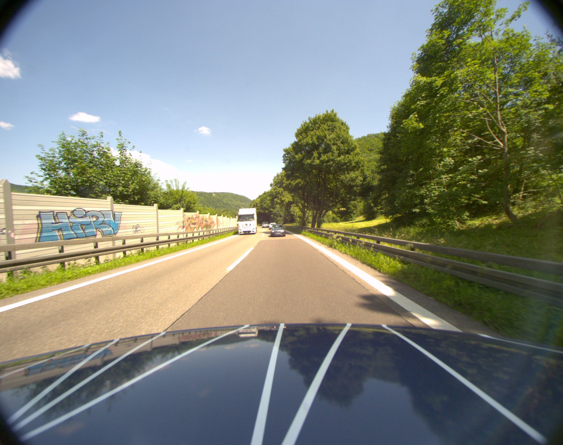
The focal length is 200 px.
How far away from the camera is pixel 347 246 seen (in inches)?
393

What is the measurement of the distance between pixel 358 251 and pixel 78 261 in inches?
412

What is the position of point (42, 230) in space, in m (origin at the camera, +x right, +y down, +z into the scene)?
(-9.00, 0.21, 7.42)

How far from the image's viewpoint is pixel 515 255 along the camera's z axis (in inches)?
313

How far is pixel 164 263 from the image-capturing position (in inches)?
367

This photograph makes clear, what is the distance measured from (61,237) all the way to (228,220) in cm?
3117

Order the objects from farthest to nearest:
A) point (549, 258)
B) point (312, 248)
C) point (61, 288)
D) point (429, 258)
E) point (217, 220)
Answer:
1. point (217, 220)
2. point (312, 248)
3. point (549, 258)
4. point (61, 288)
5. point (429, 258)

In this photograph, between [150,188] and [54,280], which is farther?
[150,188]

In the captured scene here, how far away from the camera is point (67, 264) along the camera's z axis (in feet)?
22.2

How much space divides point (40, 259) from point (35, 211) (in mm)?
1760

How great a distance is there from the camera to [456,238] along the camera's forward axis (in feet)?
40.3

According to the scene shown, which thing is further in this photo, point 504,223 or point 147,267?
point 504,223

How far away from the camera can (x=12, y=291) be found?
16.8ft

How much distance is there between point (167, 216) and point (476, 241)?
20.7m

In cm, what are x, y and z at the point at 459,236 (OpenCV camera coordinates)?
(1120, 72, 1253)

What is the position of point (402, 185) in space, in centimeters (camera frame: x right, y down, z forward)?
(1128, -366, 1854)

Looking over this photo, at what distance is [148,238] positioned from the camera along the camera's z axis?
36.6ft

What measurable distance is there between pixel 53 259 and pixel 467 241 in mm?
19918

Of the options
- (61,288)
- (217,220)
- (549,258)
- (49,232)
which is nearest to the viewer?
(61,288)

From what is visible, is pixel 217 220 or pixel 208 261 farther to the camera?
pixel 217 220

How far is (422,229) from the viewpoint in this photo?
17.8 meters

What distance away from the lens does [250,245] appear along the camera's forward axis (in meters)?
15.0

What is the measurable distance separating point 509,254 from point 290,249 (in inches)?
384
